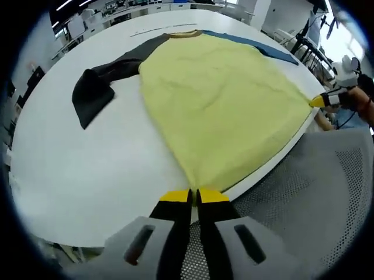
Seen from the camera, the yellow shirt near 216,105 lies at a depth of 173mm.
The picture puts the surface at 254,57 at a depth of 259mm.
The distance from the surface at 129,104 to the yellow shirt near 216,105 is 138mm.
